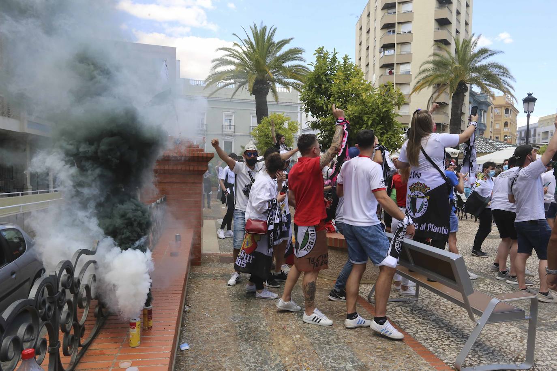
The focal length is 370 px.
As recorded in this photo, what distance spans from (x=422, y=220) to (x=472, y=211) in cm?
423

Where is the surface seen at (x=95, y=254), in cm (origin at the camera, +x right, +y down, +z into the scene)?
(-135, 51, 277)

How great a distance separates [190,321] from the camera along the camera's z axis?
154 inches

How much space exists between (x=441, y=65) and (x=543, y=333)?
2486cm

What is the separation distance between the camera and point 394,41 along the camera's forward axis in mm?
46031

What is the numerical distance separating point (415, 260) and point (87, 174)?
3.27 m

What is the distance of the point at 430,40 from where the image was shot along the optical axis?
4453cm

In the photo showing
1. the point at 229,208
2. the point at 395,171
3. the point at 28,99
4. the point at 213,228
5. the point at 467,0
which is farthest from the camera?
the point at 467,0

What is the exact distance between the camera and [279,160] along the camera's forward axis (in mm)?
4527

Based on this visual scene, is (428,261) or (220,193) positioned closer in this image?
(428,261)

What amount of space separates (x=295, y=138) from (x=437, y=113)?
23.8m

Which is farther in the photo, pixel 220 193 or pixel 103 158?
pixel 220 193

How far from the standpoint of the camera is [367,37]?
54.7m

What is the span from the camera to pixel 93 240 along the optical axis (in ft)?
9.35

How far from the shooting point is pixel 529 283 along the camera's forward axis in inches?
223

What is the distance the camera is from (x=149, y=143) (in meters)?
3.59

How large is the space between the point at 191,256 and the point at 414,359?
3680 millimetres

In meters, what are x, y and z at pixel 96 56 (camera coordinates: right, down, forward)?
(-1.58, -1.12, 3.25)

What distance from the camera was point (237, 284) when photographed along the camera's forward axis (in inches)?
202

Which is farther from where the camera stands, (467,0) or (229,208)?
(467,0)

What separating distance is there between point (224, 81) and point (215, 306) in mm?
17881

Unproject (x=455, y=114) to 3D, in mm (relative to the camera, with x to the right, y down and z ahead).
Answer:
(11468, -4648, 24312)

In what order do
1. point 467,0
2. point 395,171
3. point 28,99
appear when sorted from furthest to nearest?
point 467,0 > point 395,171 > point 28,99
